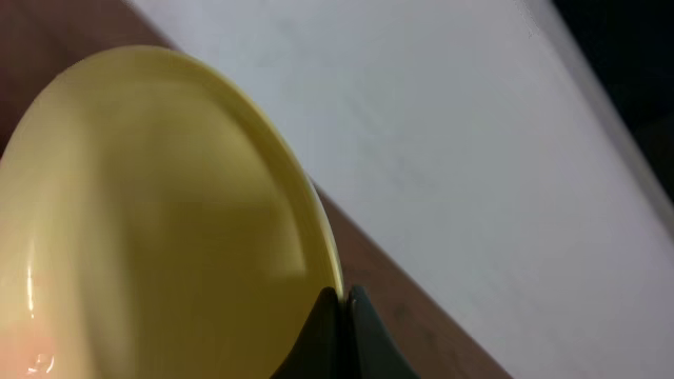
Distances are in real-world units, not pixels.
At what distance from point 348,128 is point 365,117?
31 mm

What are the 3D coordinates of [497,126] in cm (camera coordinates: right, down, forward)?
(20.4, -7.6, 42.4)

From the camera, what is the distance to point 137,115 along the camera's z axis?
0.130m

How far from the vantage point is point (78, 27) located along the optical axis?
0.380 m

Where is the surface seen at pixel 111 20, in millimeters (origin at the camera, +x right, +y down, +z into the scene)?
(-274, -206, 416)

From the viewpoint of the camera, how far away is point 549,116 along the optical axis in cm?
40.3

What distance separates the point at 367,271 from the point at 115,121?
46.9 cm

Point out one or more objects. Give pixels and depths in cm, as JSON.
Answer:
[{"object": "white wall", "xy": [475, 125], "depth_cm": 42.9}, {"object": "pale yellow plate", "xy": [158, 211], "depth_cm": 13.7}]

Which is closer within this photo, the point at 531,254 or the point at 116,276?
the point at 116,276

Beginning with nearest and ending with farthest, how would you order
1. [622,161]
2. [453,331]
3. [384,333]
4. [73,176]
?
[384,333] < [73,176] < [622,161] < [453,331]

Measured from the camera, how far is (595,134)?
15.85 inches

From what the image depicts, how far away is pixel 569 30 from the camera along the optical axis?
404mm

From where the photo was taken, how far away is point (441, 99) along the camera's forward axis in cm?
42.0

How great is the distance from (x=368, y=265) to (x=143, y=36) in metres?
0.460

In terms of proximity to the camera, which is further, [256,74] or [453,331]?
[453,331]

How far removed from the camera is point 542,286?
0.561m

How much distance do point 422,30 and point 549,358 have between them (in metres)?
0.671

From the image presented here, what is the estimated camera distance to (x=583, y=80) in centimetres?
42.4
